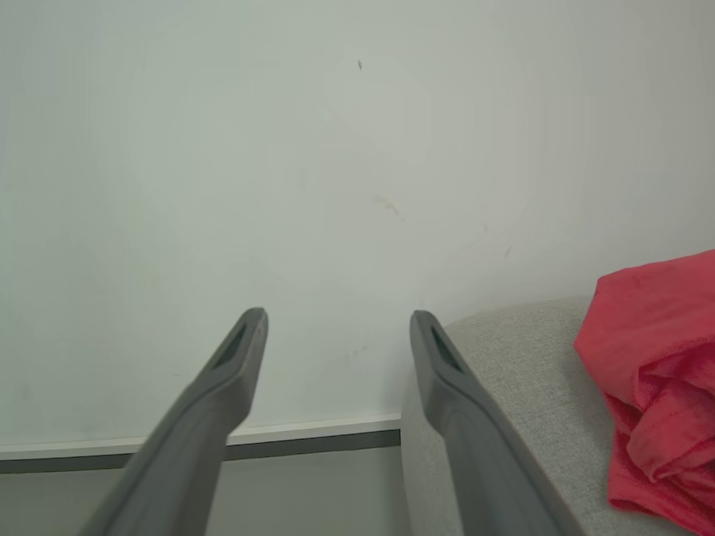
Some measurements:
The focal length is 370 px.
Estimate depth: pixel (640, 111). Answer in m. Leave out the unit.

0.446

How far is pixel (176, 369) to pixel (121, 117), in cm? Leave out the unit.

36.9

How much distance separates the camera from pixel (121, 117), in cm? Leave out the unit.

42.5

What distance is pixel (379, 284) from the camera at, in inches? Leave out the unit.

20.6

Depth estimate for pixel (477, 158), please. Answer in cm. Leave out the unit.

46.4

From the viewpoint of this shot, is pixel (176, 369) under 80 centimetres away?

Yes

